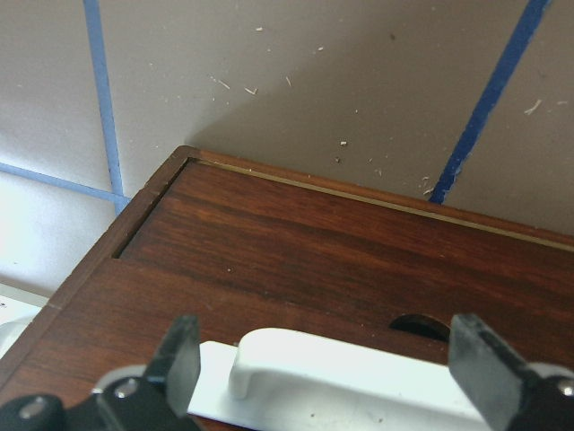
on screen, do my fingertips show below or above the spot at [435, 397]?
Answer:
Above.
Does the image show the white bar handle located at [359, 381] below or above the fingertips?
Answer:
Below.
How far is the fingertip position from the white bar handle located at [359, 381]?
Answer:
4.9cm.
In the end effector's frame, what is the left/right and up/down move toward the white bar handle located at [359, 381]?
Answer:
1.7cm right, 4.1cm down.
